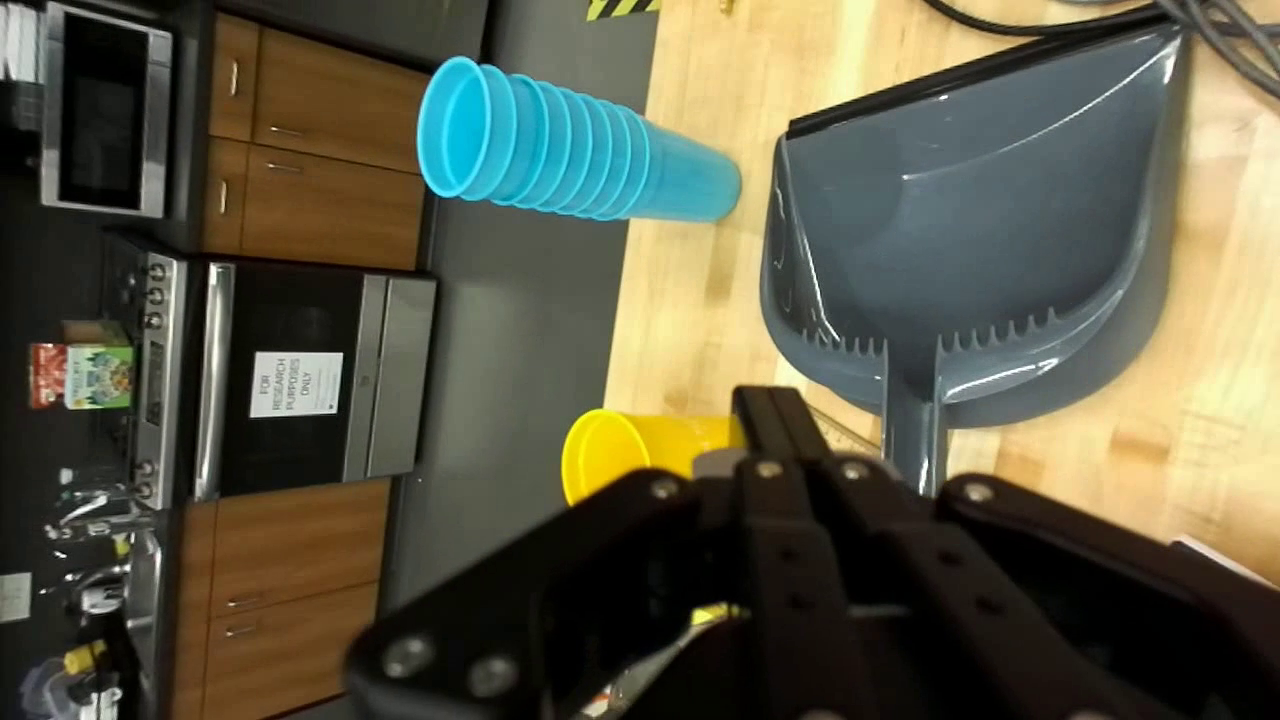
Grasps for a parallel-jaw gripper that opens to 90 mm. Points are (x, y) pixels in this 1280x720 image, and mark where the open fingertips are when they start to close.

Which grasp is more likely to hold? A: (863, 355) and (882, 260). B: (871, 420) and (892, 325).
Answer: B

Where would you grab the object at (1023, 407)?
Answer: [[875, 426], [893, 321]]

